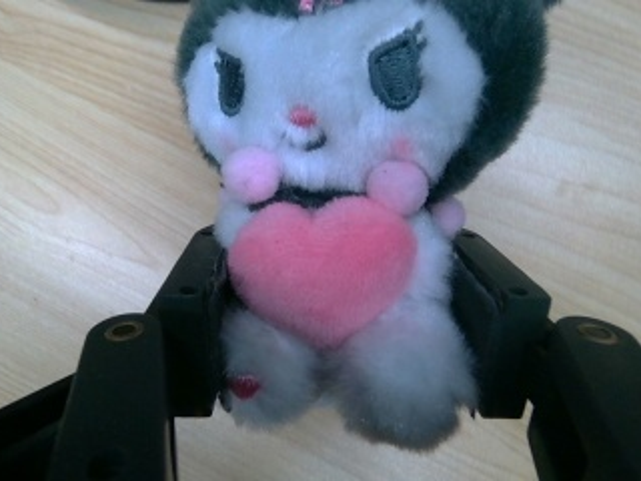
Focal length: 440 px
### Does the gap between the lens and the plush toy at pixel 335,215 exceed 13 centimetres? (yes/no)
no

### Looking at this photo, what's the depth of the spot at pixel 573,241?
That's 0.186 metres.

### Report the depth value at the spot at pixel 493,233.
0.187 metres or so.

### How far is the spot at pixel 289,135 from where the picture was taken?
Depth: 0.077 metres.

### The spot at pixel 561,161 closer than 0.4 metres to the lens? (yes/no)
yes

